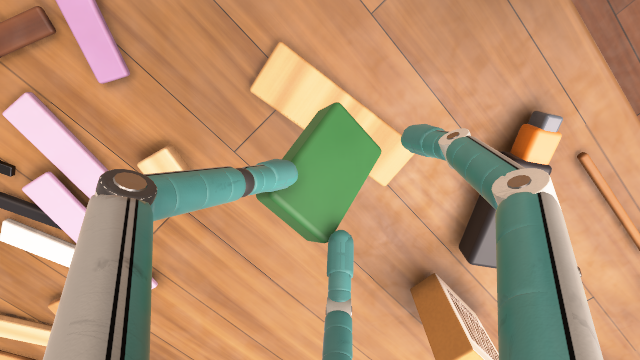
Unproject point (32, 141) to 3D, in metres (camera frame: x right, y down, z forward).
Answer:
(-0.373, -0.050, 0.408)

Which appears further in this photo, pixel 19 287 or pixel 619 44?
pixel 619 44

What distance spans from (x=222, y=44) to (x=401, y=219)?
0.333 metres

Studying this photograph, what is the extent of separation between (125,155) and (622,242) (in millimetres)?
733

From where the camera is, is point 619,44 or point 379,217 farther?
point 619,44

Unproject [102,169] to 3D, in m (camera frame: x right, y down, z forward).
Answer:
(-0.294, -0.014, 0.424)

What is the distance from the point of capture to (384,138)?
15.92 inches

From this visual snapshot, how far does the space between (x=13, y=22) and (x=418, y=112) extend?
19.11 inches

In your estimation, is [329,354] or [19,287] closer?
[329,354]

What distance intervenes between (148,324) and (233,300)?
50.7 centimetres

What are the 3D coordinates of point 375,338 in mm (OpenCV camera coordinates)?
(98, 280, 554)

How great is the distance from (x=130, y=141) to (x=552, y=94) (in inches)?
21.51

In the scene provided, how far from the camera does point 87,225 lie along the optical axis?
0.237 feet

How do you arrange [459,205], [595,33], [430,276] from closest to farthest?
1. [459,205]
2. [430,276]
3. [595,33]

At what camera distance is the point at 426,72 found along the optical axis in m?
0.382

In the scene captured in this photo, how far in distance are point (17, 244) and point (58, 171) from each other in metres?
0.144

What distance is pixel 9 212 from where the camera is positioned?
1.516 ft

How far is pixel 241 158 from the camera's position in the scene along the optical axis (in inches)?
16.81

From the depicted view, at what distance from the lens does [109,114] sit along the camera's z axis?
40.5cm

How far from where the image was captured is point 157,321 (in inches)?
21.36

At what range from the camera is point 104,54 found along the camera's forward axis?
0.367 metres

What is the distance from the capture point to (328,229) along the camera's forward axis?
19.0 cm

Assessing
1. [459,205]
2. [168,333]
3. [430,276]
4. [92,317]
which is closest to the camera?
[92,317]
